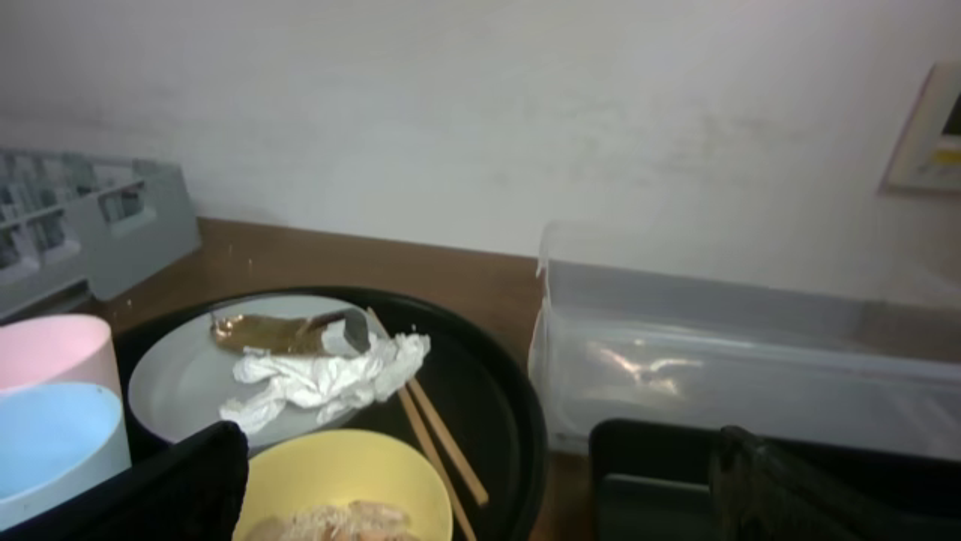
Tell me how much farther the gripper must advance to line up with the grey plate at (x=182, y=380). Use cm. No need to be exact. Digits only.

23

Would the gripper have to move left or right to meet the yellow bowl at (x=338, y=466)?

left

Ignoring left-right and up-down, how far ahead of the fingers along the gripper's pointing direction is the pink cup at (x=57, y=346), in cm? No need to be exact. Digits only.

17

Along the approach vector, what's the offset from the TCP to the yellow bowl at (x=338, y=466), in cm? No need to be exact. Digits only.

13

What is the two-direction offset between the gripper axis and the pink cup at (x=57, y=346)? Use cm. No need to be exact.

left 25, then down 9

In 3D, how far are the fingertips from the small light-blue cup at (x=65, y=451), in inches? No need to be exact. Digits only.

11

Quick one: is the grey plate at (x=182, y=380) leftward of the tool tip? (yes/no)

Yes

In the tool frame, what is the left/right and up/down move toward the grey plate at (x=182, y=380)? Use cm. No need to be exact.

left 23, then down 16

